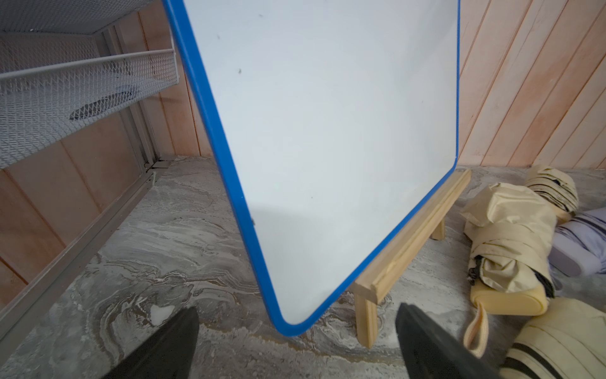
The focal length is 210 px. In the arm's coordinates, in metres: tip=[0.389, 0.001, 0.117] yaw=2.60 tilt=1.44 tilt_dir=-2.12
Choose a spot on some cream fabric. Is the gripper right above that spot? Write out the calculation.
Cream fabric: at (510, 225)
Spot straight below the gripper: (296, 333)
Error right in the image ≈ 0.238 m
Error up in the image ≈ 0.124 m
Image right, in the arm's axes = (cos(yaw), sin(yaw)) = (cos(2.60), sin(2.60)) = (-0.857, 0.516)
Image up, in the arm's axes = (-sin(yaw), cos(yaw)) = (-0.516, -0.857)
Move = error right × image right + error up × image up = 0.238 × (-0.857, 0.516) + 0.124 × (-0.516, -0.857) = (-0.268, 0.017) m
New position = tip + move = (0.389, 0.001) + (-0.268, 0.017) = (0.121, 0.018) m
Distance to move = √((-0.268)² + 0.017²) = 0.269 m
Lined up (within 0.02 m)? 0.269 ≥ 0.02, so no
